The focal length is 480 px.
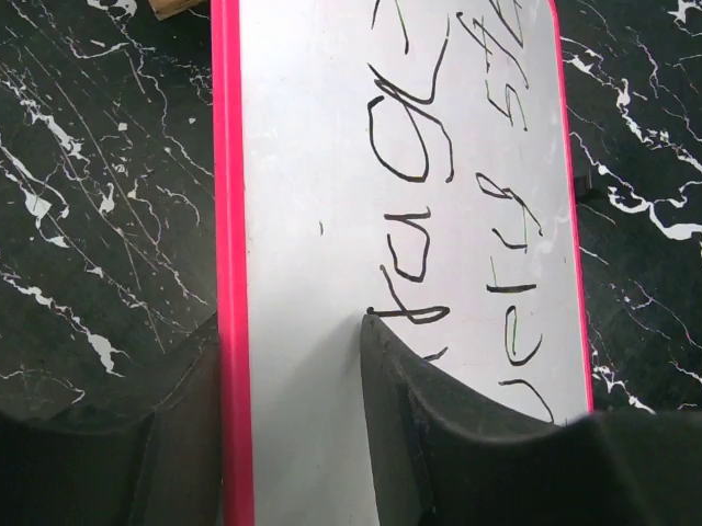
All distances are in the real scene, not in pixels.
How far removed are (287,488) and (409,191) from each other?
111 mm

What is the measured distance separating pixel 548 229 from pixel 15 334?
34.0 centimetres

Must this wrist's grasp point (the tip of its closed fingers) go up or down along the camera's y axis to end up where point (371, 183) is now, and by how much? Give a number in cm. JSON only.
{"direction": "up", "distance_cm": 4.6}

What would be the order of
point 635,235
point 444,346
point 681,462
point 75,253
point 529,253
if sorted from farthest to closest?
point 635,235 > point 75,253 > point 529,253 > point 444,346 > point 681,462

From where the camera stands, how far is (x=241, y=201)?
0.125 metres

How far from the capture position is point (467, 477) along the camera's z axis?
5.4 cm

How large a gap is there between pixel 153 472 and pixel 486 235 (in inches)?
7.24

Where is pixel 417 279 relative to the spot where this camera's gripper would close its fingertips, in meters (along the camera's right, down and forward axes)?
(0.041, -0.013, 0.031)

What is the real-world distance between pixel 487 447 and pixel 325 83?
0.132 metres

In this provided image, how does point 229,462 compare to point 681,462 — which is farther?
point 229,462

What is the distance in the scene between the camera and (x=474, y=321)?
0.671 ft

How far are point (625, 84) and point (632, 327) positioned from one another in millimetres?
175

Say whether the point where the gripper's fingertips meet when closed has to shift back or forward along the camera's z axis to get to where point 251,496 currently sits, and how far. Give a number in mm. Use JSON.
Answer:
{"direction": "back", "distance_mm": 32}

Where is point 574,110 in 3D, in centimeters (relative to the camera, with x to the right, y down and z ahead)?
(16.0, -11.0, 35.8)

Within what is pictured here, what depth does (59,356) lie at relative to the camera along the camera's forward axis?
0.975 feet

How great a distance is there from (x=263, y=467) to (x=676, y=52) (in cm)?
41.8

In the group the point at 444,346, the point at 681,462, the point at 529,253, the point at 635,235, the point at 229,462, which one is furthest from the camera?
the point at 635,235

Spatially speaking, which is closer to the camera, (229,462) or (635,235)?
(229,462)

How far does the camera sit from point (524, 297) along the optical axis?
24.1cm

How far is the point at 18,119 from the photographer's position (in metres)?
0.308

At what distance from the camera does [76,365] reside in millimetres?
298

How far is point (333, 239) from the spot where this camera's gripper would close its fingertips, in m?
0.029

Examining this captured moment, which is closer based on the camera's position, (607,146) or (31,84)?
(31,84)

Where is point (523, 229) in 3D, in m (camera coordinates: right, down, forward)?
(0.086, -0.017, 0.249)

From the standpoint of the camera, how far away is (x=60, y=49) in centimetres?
31.6

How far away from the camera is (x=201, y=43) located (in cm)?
32.9

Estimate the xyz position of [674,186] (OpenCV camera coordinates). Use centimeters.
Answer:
(23.0, -5.5, 36.1)
